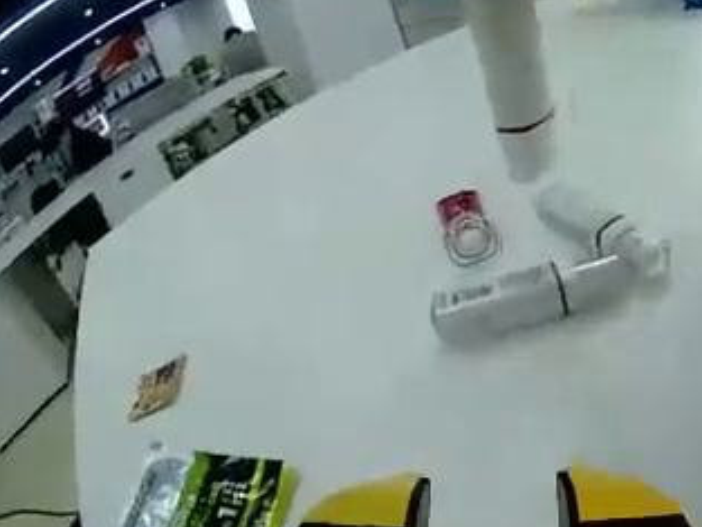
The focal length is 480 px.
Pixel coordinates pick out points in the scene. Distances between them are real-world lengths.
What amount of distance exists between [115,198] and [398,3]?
264.2cm

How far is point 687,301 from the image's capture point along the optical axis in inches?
8.98

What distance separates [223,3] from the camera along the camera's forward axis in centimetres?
536.8

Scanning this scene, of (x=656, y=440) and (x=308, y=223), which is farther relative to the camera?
(x=308, y=223)

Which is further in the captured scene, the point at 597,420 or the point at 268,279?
the point at 268,279

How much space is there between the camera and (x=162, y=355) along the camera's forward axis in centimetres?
45.9

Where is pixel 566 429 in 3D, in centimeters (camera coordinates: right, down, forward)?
(10.4, 8.5, 21.0)

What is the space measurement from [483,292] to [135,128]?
4.699m

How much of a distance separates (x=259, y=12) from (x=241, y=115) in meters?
1.684

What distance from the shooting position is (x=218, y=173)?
94.3cm

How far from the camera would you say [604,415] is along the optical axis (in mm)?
204

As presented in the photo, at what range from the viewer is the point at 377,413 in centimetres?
27.9

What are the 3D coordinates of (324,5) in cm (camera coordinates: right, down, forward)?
(-25.2, -154.9, 260.3)

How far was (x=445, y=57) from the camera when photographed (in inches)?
39.63

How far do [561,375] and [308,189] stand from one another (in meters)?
0.459

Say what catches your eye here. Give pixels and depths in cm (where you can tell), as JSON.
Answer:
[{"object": "white tube", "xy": [521, 294], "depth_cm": 26.7}, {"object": "white table", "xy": [308, 209], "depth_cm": 57.6}, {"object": "small brown sachet", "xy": [158, 384], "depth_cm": 42.1}, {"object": "clear bottle", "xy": [595, 225]}, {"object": "green packet", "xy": [207, 519], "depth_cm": 26.7}, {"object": "red-capped little bottle", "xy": [465, 225], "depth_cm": 35.9}]

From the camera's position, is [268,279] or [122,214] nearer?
[268,279]

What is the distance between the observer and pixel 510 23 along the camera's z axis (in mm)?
193
